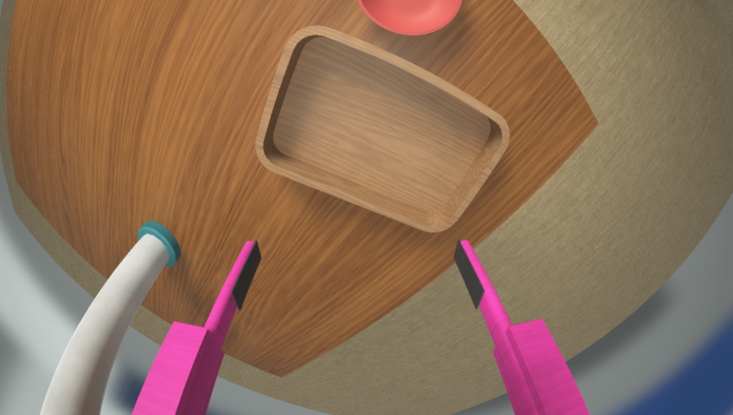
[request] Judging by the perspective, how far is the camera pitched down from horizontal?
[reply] 57°
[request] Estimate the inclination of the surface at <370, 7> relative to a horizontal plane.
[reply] 52°
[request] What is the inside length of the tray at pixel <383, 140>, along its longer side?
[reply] 8 in
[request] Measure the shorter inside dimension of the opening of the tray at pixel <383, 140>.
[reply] 5 in
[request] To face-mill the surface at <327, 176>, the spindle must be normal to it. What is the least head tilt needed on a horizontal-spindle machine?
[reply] 1°
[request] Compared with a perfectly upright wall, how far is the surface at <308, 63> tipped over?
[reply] 90°
